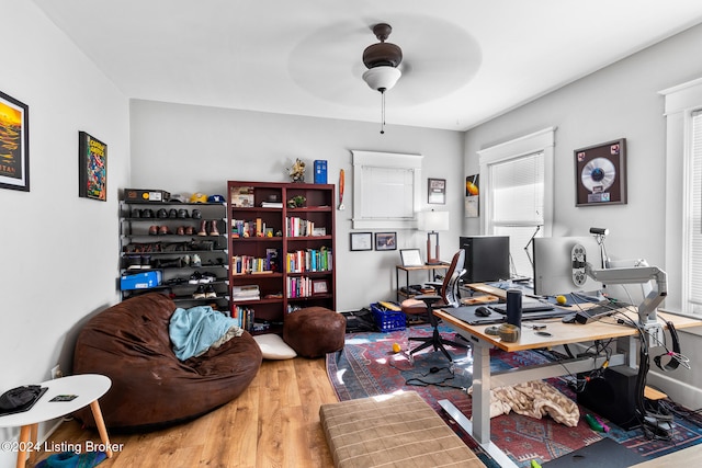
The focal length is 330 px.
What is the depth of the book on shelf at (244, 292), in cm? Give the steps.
Endpoints: (232, 293), (260, 292)
Real size ≈ 32.7 cm
Size in the image = sqrt((260 - 232)^2 + (293 - 292)^2) = 28 px
Depth = focal length * real size / size in the image = 330 * 32.7 / 28 = 385.4 cm
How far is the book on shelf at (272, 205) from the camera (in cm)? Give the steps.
Endpoints: (261, 204), (282, 205)
Real size ≈ 26.1 cm
Size in the image = sqrt((282 - 261)^2 + (205 - 204)^2) = 21 px
Depth = focal length * real size / size in the image = 330 * 26.1 / 21 = 410.1 cm
